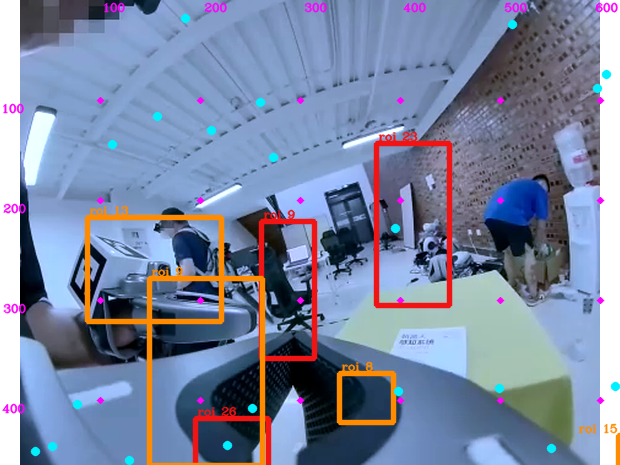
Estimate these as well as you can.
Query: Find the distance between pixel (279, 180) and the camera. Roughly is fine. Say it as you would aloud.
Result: four hundred thirty-three centimetres
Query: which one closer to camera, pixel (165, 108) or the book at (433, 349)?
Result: the book at (433, 349)
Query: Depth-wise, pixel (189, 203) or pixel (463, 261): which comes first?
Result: pixel (463, 261)
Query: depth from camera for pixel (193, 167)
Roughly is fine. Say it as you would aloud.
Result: two hundred fifty-eight centimetres
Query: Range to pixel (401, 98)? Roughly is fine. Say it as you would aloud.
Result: two hundred seventy-one centimetres
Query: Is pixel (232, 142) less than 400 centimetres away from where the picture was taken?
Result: yes
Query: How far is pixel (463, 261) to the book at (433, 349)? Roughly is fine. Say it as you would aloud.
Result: two hundred sixty-eight centimetres
